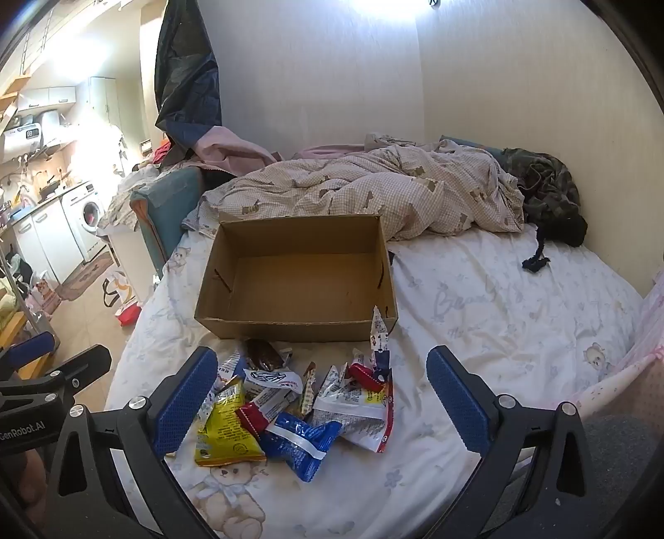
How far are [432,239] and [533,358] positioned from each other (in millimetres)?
421

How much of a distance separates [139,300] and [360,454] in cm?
122.2

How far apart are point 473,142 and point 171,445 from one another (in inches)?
61.30

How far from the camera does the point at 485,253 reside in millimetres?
547

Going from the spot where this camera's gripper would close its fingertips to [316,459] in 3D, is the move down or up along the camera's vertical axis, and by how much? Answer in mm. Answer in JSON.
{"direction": "down", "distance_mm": 147}

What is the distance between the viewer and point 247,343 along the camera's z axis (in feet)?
1.14

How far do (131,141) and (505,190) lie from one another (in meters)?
4.02

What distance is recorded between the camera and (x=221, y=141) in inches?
38.38

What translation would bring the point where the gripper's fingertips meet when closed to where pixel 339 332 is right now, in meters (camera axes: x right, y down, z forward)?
(0.023, 0.041, 0.215)

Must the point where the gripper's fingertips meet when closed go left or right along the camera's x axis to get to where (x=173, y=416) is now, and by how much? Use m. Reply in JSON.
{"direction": "left", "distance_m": 0.052}

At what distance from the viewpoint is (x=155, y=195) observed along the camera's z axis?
0.59 meters

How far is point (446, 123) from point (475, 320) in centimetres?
157.3

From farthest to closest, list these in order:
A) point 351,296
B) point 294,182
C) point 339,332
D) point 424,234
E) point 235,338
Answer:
point 294,182 > point 424,234 > point 351,296 > point 235,338 > point 339,332

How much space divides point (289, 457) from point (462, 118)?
1.75 meters

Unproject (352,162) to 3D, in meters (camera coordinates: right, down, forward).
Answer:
(0.108, -0.397, 0.830)

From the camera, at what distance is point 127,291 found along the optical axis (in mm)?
1156

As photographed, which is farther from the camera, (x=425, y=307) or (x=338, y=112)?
(x=338, y=112)

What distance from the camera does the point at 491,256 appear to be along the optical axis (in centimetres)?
53.5

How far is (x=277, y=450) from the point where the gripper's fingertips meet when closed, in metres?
0.19

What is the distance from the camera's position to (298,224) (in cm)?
42.5

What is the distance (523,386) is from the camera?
245 mm

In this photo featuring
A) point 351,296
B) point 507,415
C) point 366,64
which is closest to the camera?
point 507,415

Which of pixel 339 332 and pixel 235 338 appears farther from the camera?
pixel 235 338

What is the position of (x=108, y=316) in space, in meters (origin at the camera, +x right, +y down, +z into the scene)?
(-1.269, 0.244, 1.121)

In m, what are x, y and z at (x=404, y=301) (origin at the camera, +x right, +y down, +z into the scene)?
(0.151, 0.046, 0.446)

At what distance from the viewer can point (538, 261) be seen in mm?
483

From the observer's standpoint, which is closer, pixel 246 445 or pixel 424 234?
pixel 246 445
